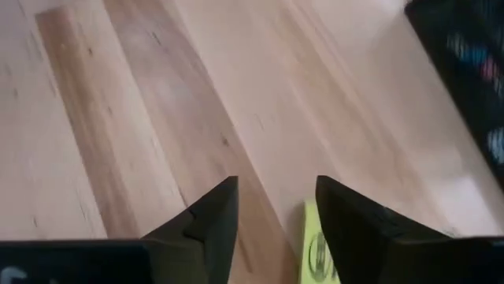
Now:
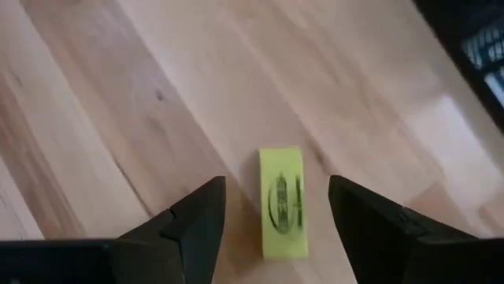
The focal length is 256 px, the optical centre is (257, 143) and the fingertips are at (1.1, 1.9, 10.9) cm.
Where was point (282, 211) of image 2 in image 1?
[320, 262]
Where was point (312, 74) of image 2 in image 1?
[355, 141]
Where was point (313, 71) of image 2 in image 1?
[356, 138]
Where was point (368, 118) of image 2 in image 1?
[399, 185]
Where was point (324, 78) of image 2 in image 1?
[365, 146]
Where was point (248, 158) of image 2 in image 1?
[294, 209]
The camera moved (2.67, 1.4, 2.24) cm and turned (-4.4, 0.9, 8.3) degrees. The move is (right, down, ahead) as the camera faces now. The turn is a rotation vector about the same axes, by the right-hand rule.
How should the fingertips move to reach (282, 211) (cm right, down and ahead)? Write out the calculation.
Match in image 1: (320, 262)
Lens distortion: small
Without the rotation = (320, 262) rotated by (4.4, -0.9, -8.3) degrees = (328, 229)
Shift in x = 328 - 282 = 46 px
Pixels from centre = 328 - 257 = 71 px
Depth = (focal length * move right - pixels from centre * move ahead) / shift = (256 * 2.67 - 71 * 2.24) / 46 = (683.52 - 159.04) / 46 = 524.48 / 46 = 11.4 cm
Right of the camera = (x - centre x) * depth / focal length = (282 - 257) * 11.4 / 256 = 1.1 cm
Down from the camera = (y - centre y) * depth / focal length = (211 - 143) * 11.4 / 256 = 3.0 cm
From the fingertips = (right, down, depth) - fingertips = (1.1, 3.0, 11.4) - (1.1, 1.9, 10.9) = (0.0, 1.1, 0.5) cm
Between the fingers? maybe
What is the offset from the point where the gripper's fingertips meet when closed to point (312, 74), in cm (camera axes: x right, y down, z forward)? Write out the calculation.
Match in image 1: (355, 141)
Lens distortion: small
Without the rotation = (355, 141) rotated by (4.4, -0.9, -8.3) degrees = (348, 108)
Shift in x = 348 - 312 = 36 px
Pixels from centre = 348 - 257 = 91 px
Depth = (focal length * move right - pixels from centre * move ahead) / shift = (256 * 2.67 - 91 * 2.24) / 36 = (683.52 - 203.84) / 36 = 479.68 / 36 = 13.3 cm
Right of the camera = (x - centre x) * depth / focal length = (312 - 257) * 13.3 / 256 = 2.9 cm
Down from the camera = (y - centre y) * depth / focal length = (74 - 143) * 13.3 / 256 = -3.6 cm
From the fingertips = (right, down, depth) - fingertips = (2.9, -3.6, 13.3) - (1.1, 1.9, 10.9) = (1.8, -5.5, 2.4) cm
Between the fingers? no
